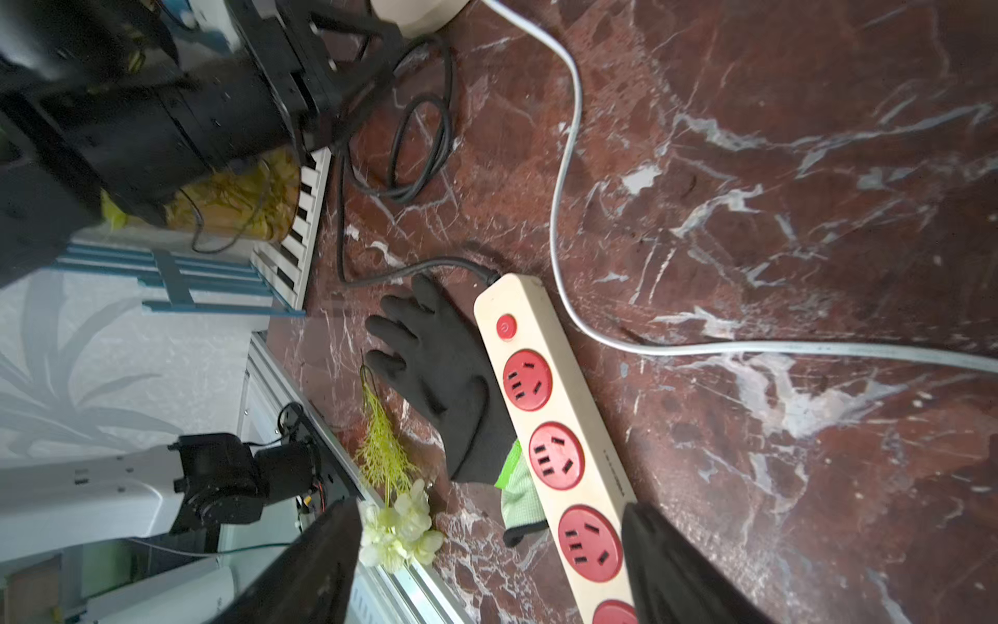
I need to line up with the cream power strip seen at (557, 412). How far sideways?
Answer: Right by 40 mm.
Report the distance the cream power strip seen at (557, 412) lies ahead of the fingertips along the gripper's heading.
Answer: 101 mm.
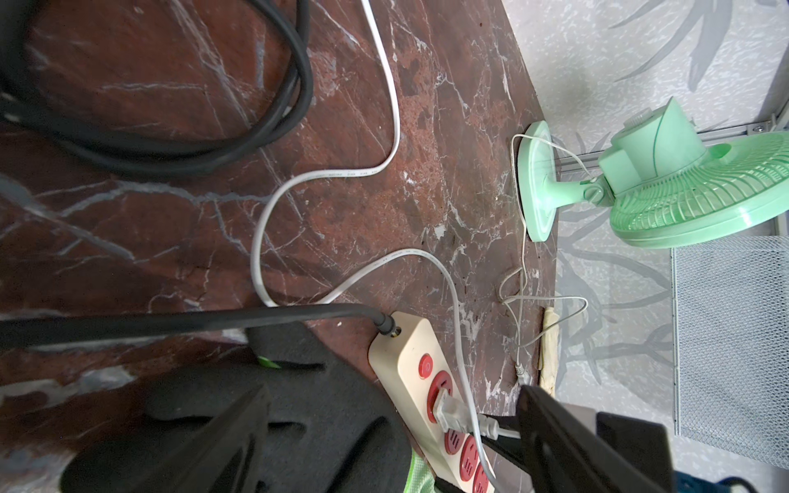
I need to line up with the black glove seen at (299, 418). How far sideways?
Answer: Left by 48 mm.
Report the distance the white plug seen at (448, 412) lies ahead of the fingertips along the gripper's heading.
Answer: 73 mm.
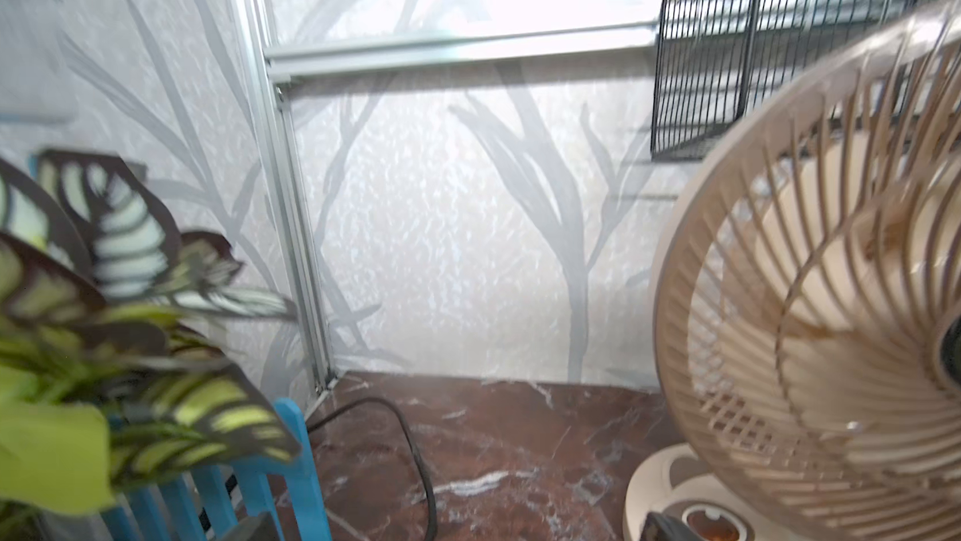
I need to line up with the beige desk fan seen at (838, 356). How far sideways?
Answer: Right by 178 mm.
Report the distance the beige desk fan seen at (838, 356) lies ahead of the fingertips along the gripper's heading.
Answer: 90 mm.
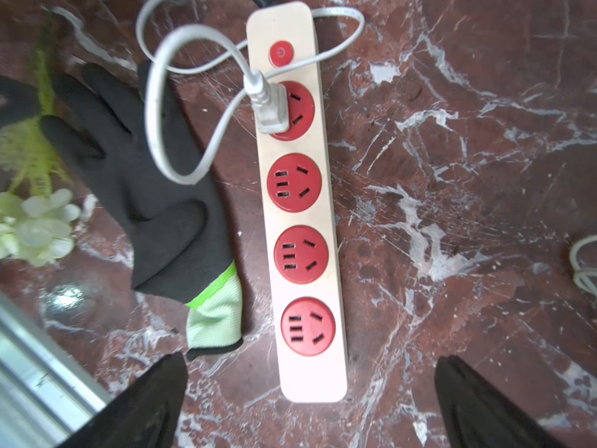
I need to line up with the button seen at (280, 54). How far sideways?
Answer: Left by 20 mm.
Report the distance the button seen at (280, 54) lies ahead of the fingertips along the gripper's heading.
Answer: 140 mm.
